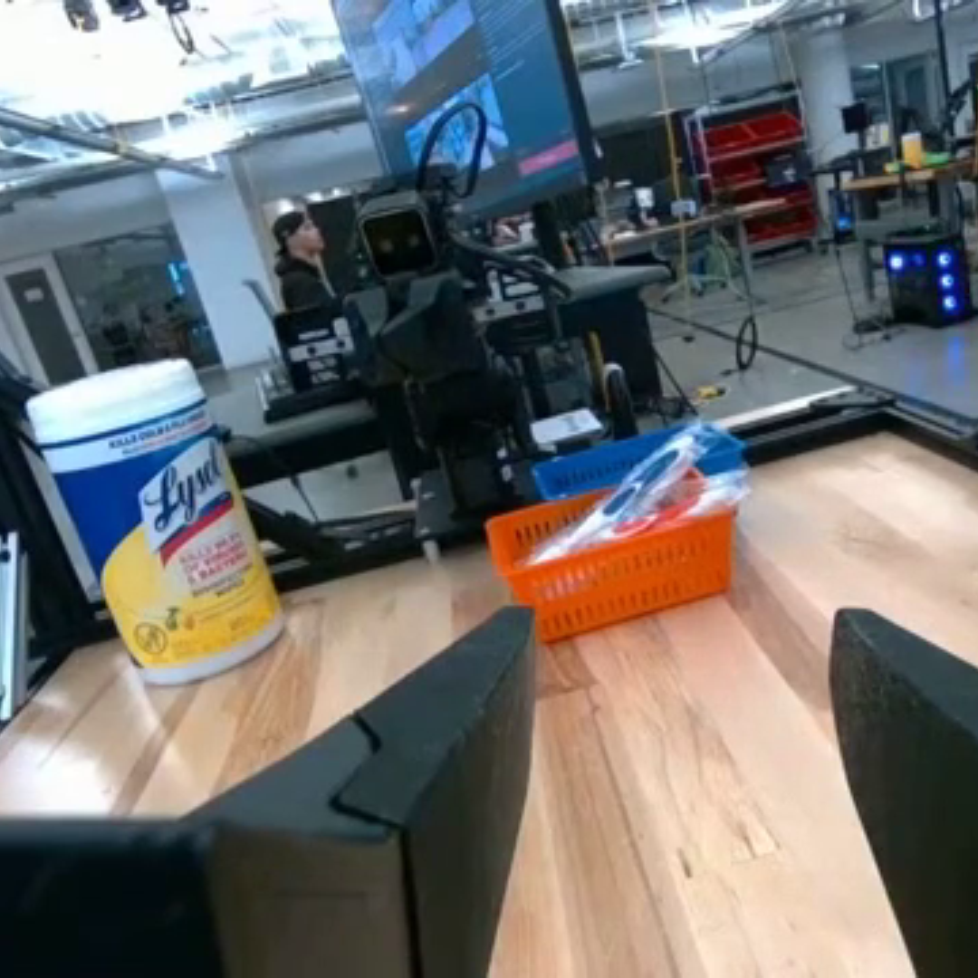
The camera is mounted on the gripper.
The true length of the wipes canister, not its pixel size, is 0.21 m.
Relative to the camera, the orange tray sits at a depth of 0.53 m.
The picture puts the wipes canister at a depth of 0.56 m.
